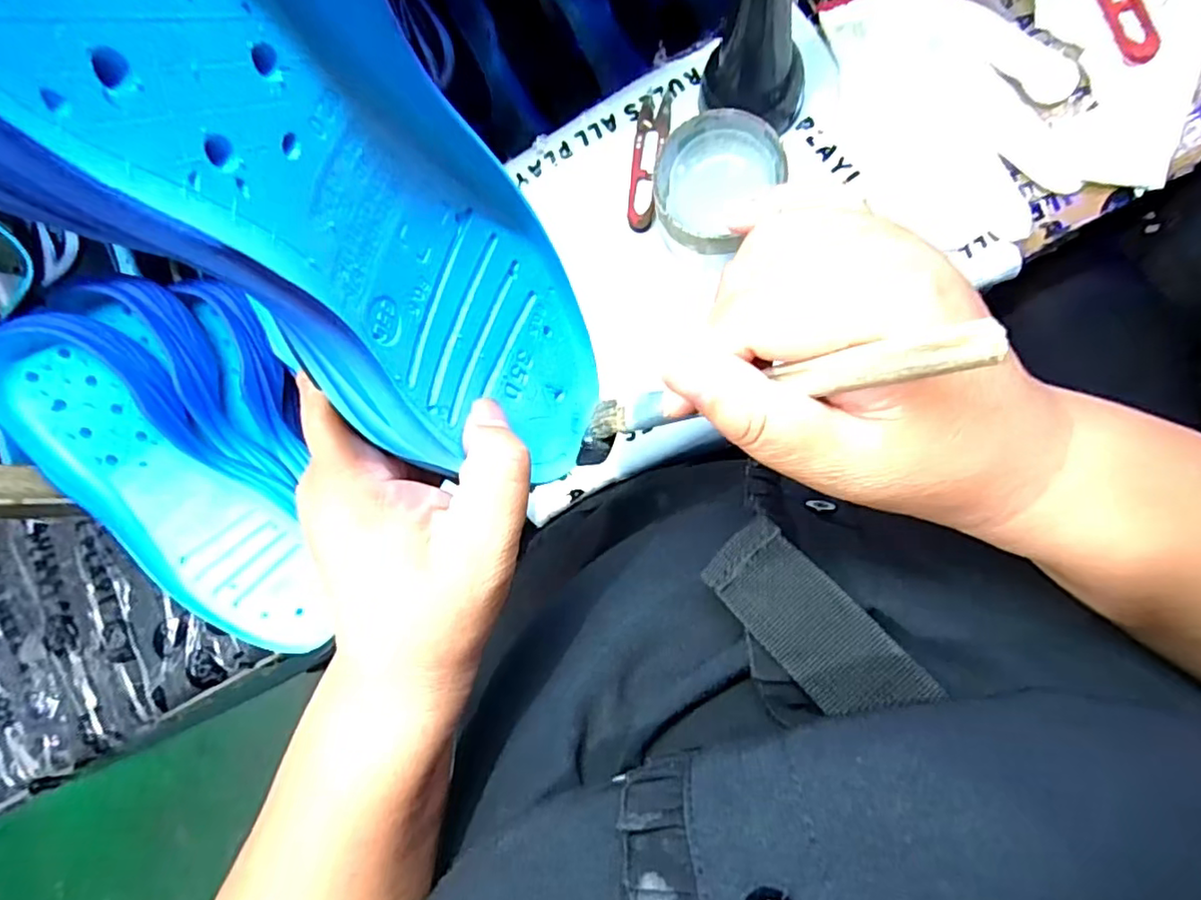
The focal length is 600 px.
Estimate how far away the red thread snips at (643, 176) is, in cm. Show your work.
Endpoints: (651, 95), (635, 233)
Real span ≈ 9.8 cm
Apparent span = sqrt((651 - 635)^2 + (233 - 95)^2) = 139 px
Distance from the camera = focal length * real span / apparent span = 600 * 9.8 / 139 = 42.3 cm
